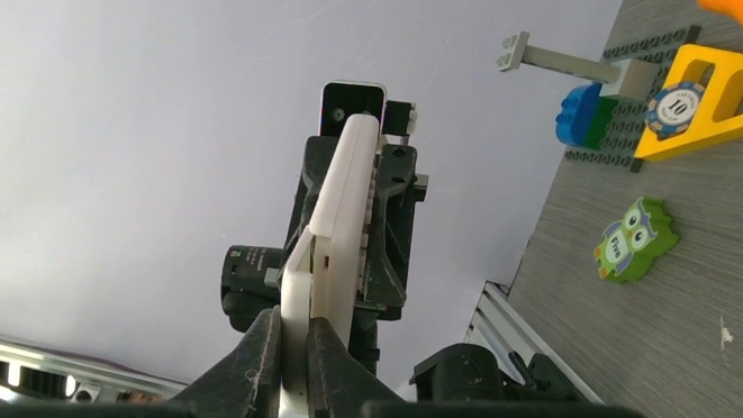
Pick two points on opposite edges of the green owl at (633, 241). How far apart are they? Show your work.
True size ≈ 4.7 cm
Opposite edges: (615, 222), (652, 261)
Size in pixels = √((652 − 615)² + (261 − 222)²) = 54 px
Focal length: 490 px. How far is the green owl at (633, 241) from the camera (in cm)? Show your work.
Depth = focal length × true size / size in pixels = 490 × 4.7 / 54 = 42.6 cm
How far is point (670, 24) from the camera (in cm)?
45.0
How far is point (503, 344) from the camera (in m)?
0.63
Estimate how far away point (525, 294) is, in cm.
61.0
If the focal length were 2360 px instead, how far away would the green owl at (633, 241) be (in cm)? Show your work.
Depth = focal length × true size / size in pixels = 2360 × 4.7 / 54 = 205.4 cm
